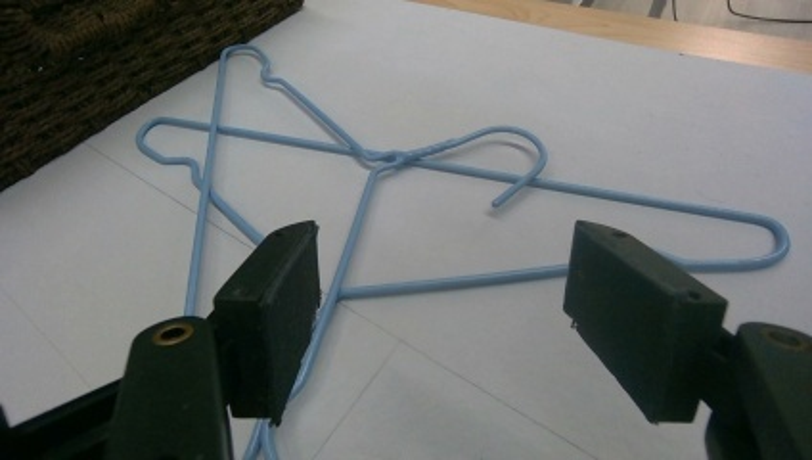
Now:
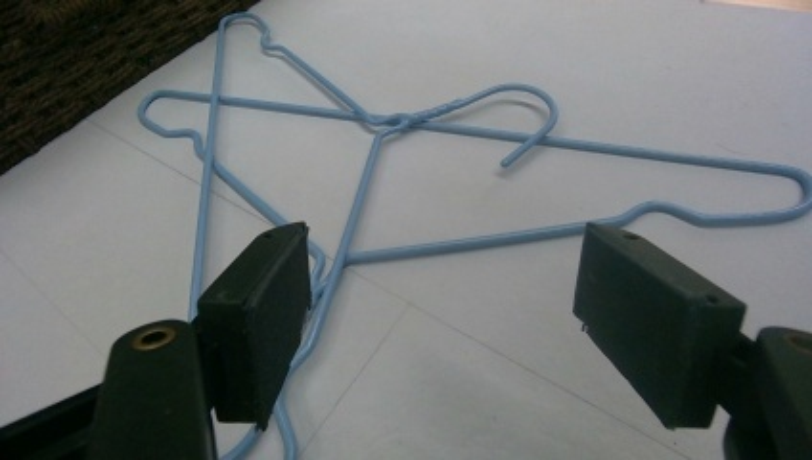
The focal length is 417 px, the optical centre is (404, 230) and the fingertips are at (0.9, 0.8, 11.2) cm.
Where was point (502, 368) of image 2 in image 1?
[490, 408]
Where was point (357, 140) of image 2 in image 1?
[352, 175]
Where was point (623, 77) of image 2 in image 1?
[608, 123]
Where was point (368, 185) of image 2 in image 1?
[363, 220]
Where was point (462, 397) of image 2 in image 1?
[450, 437]
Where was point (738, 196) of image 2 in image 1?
[715, 243]
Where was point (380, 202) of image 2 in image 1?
[373, 237]
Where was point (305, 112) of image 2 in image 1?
[302, 145]
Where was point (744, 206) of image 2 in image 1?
[721, 252]
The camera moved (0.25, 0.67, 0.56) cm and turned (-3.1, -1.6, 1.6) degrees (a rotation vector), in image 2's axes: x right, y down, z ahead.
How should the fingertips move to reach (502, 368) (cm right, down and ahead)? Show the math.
Match in image 1: (490, 408)
Lens distortion: small
Corrected for the turn = (490, 408) rotated by (3.1, 1.6, -1.6) degrees = (505, 380)
Disparity in y = 380 − 368 = 12 px
Pixels from centre = 380 − 230 = 150 px
Depth = (focal length × move down − pixels from centre × move ahead) ÷ disparity = (417 × 0.67 − 150 × 0.56) ÷ 12 = (279.39 − 84) ÷ 12 = 195.39 ÷ 12 = 16.3 cm
Right of the camera = (x − centre x) × depth ÷ focal length = (502 − 404) × 16.3 ÷ 417 = 3.8 cm
Down from the camera = (y − centre y) × depth ÷ focal length = (368 − 230) × 16.3 ÷ 417 = 5.4 cm
Offset = (right, down, depth) − fingertips = (3.8, 5.4, 16.3) − (0.9, 0.8, 11.2) = (2.9, 4.6, 5.1) cm
Between the fingers? no
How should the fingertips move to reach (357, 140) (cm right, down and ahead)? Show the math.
Match in image 1: (352, 175)
Lens distortion: small
Corrected for the turn = (352, 175) rotated by (3.1, 1.6, -1.6) degrees = (362, 153)
Disparity in y = 153 − 140 = 13 px
Pixels from centre = 153 − 230 = -77 px
Depth = (focal length × move down − pixels from centre × move ahead) ÷ disparity = (417 × 0.67 − (-77) × 0.56) ÷ 13 = (279.39 − (-43.12)) ÷ 13 = 322.51 ÷ 13 = 24.8 cm
Right of the camera = (x − centre x) × depth ÷ focal length = (357 − 404) × 24.8 ÷ 417 = -2.8 cm
Down from the camera = (y − centre y) × depth ÷ focal length = (140 − 230) × 24.8 ÷ 417 = -5.4 cm
Offset = (right, down, depth) − fingertips = (-2.8, -5.4, 24.8) − (0.9, 0.8, 11.2) = (-3.7, -6.2, 13.6) cm
Between the fingers? no
